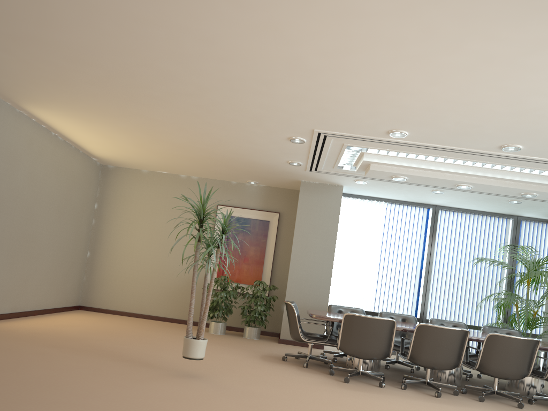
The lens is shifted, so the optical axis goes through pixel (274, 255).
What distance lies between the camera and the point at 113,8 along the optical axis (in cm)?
368

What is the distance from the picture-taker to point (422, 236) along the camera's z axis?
372 inches

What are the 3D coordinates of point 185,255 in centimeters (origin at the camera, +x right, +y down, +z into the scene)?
(-182, 0, 970)

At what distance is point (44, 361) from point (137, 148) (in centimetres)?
439

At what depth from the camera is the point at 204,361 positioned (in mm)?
5905

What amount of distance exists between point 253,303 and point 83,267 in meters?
3.69

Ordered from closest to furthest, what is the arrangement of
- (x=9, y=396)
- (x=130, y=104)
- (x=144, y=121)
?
(x=9, y=396) < (x=130, y=104) < (x=144, y=121)

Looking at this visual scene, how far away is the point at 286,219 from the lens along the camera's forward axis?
31.8 feet

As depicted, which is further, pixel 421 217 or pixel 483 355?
pixel 421 217

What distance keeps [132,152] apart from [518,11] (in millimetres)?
6763

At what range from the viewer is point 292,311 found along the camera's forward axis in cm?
656

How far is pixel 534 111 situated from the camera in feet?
14.8

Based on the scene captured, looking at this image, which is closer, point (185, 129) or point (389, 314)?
point (185, 129)

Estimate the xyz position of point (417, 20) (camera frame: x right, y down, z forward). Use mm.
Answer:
(999, -1641, 3295)

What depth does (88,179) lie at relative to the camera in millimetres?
9312

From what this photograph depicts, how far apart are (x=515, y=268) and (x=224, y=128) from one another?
254 inches

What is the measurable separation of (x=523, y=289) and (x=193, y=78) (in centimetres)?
778

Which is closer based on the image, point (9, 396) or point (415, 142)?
point (9, 396)

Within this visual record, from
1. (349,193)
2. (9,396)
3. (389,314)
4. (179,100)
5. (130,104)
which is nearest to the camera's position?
(9,396)

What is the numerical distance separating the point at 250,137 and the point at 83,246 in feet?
15.7

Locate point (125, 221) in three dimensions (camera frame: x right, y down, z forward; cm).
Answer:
(-307, -71, 976)

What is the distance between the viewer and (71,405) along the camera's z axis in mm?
3482

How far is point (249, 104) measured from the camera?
5.30 metres
